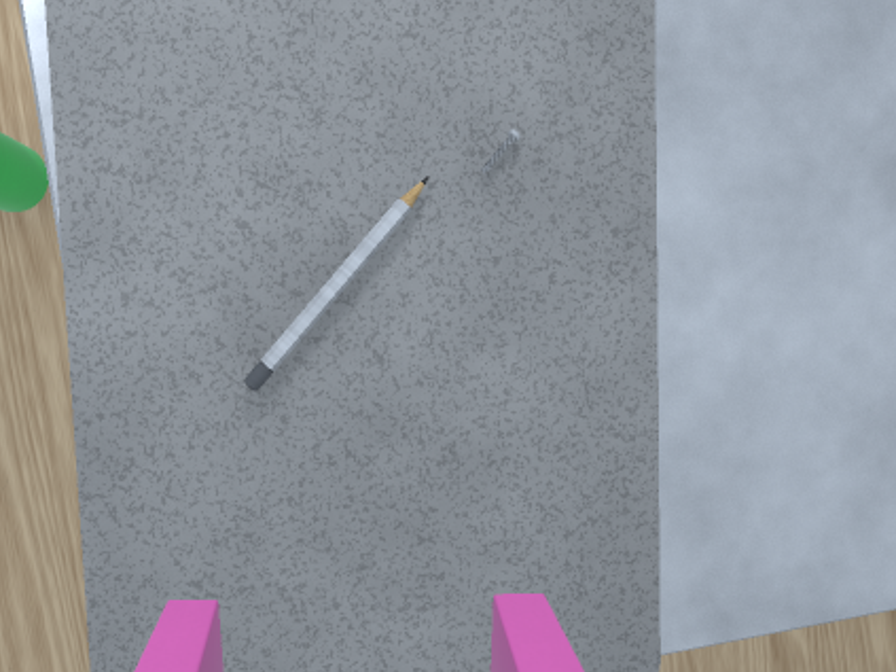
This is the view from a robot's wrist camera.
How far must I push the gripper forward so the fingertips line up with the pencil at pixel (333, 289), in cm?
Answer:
About 21.1 centimetres.
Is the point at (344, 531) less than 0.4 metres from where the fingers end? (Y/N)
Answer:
Y
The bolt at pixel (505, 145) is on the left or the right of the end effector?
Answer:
Looks like right.
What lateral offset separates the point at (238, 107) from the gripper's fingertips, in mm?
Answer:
For the point at (238, 107): 49 millimetres left.
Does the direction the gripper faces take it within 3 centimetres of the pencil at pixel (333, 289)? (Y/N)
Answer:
Y
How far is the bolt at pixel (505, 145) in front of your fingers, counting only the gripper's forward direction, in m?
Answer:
0.234 metres from the fingertips.
